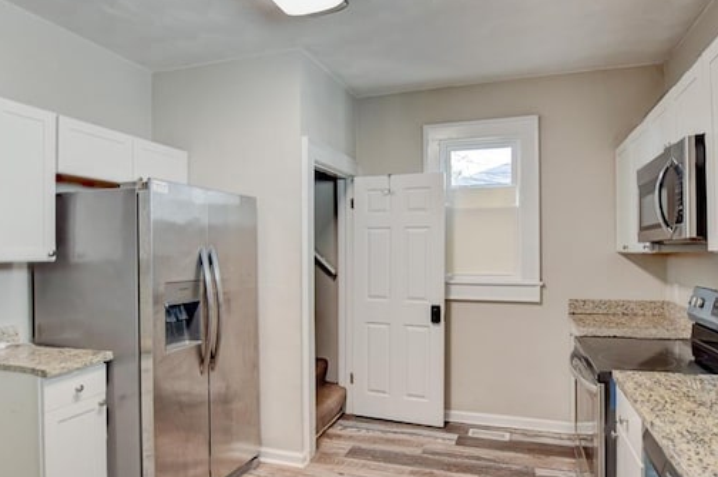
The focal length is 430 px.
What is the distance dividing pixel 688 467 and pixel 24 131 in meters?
2.81

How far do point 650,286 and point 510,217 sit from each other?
3.63 ft

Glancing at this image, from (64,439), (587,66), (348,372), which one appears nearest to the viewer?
(64,439)

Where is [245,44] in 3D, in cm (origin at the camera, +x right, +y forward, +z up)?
(-72, 283, 125)

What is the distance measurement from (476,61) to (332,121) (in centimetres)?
114

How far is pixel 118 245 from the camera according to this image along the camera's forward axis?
215 cm

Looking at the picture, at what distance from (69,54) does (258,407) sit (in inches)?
97.7

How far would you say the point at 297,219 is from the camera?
9.36ft

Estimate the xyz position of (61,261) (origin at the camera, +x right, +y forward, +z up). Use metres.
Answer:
(-1.53, 2.28, -0.12)

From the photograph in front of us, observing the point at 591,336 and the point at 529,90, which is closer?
the point at 591,336

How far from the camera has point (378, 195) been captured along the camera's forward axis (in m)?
3.54

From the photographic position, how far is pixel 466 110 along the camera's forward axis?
11.4ft

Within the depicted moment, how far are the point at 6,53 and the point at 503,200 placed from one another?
327 cm

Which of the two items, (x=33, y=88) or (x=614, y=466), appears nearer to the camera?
(x=614, y=466)

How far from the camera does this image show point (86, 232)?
2.23 meters

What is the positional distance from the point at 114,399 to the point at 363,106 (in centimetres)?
285

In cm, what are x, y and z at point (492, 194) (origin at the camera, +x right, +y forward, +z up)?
(110, 345, 36)

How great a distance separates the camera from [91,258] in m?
2.21

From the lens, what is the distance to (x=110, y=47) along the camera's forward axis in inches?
114

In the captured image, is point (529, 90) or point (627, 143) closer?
point (627, 143)

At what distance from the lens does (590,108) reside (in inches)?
124

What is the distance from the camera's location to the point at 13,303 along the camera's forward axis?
7.50 ft

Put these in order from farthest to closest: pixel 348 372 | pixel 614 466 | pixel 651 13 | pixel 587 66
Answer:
pixel 348 372
pixel 587 66
pixel 651 13
pixel 614 466
